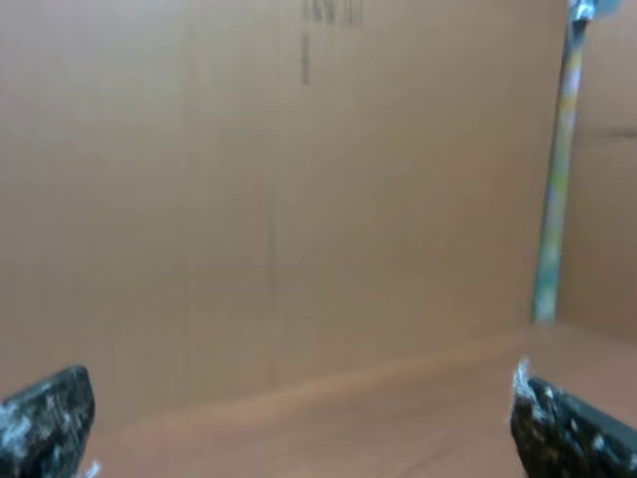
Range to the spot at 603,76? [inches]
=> About 37.1 inches.
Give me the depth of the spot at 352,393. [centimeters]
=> Roughly 71.3 centimeters.
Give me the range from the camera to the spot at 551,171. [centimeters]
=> Roughly 102.8 centimeters from the viewpoint.
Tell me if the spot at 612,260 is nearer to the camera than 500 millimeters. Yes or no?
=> No.
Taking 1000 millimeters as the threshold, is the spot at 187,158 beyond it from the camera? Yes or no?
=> No.
